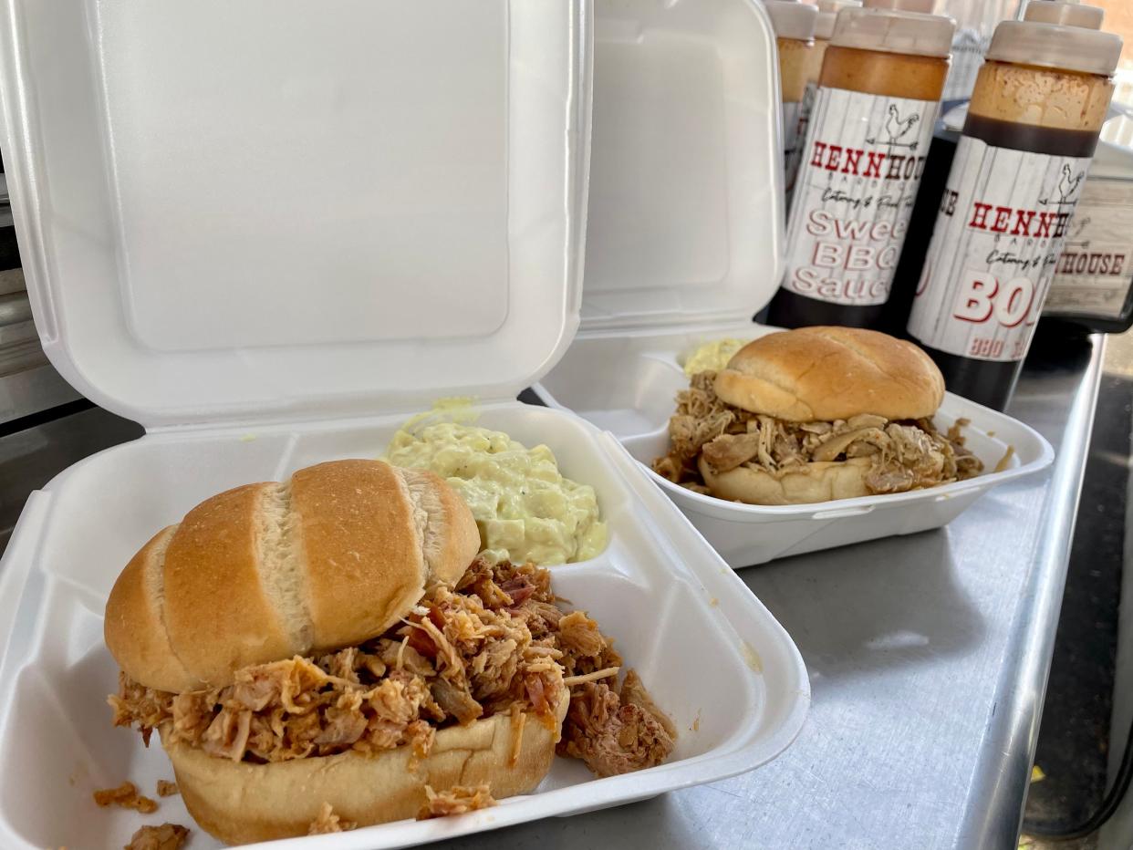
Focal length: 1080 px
Which is closest to the camera between the sesame-free plain bun at (285,573) and the pulled pork sandwich at (815,420)?
sesame-free plain bun
How long do you think the sesame-free plain bun at (285,573) is? Report lengths in centimetres. Just the number.
11.0
What is the real-world size of the pulled pork sandwich at (815,420) at its longest? Report lengths in centimetres. Just the number.
12.1
